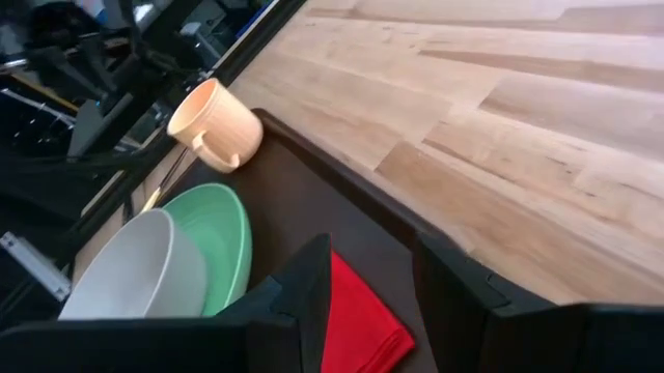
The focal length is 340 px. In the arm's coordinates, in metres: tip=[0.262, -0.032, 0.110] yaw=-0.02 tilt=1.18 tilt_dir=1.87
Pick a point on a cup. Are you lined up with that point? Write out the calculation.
Cup: at (215, 125)
Going straight down, the gripper lands at: (489, 336)
Offset right in the picture ≈ -0.215 m
Offset up in the picture ≈ 0.247 m
Picture right, in the arm's axes = (cos(yaw), sin(yaw)) = (cos(-0.02), sin(-0.02)) = (1.000, -0.020)
Picture up, in the arm's axes = (-sin(yaw), cos(yaw)) = (0.020, 1.000)
Move = offset right * picture right + offset up * picture up = -0.215 * (1.000, -0.020) + 0.247 * (0.020, 1.000) = (-0.210, 0.251) m
Target = tip + move = (0.262, -0.032) + (-0.210, 0.251) = (0.052, 0.219) m
Length of the move = sqrt((-0.210)^2 + 0.251^2) = 0.327 m
Lined up (within 0.02 m)? 0.327 >= 0.02, so no
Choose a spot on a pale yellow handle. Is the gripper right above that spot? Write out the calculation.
Pale yellow handle: at (224, 166)
Going straight down, the gripper lands at: (489, 336)
Offset right in the picture ≈ -0.227 m
Offset up in the picture ≈ 0.214 m
Picture right, in the arm's axes = (cos(yaw), sin(yaw)) = (cos(-0.02), sin(-0.02)) = (1.000, -0.020)
Picture up, in the arm's axes = (-sin(yaw), cos(yaw)) = (0.020, 1.000)
Move = offset right * picture right + offset up * picture up = -0.227 * (1.000, -0.020) + 0.214 * (0.020, 1.000) = (-0.223, 0.219) m
Target = tip + move = (0.262, -0.032) + (-0.223, 0.219) = (0.039, 0.187) m
Length of the move = sqrt((-0.223)^2 + 0.219^2) = 0.313 m
Lined up (within 0.02 m)? 0.313 >= 0.02, so no
